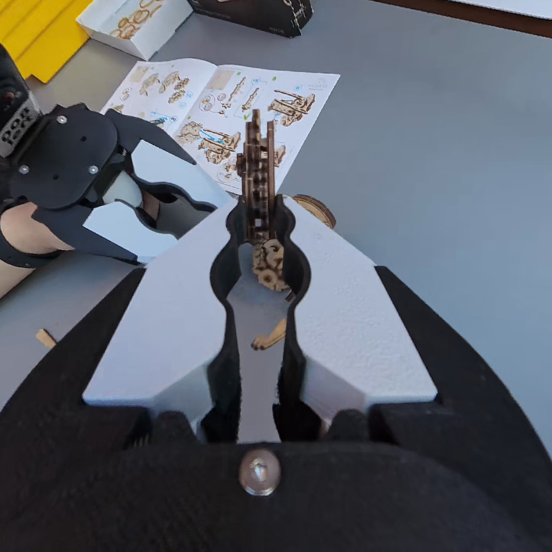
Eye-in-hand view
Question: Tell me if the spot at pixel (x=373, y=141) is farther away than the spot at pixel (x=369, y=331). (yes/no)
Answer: yes

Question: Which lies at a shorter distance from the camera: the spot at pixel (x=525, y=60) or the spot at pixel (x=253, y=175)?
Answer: the spot at pixel (x=253, y=175)

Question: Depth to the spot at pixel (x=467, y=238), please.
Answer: 22cm

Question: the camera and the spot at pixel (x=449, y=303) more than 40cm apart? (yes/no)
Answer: no

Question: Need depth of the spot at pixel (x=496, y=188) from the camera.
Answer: 22cm

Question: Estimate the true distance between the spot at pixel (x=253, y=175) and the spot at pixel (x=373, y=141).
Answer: 17cm

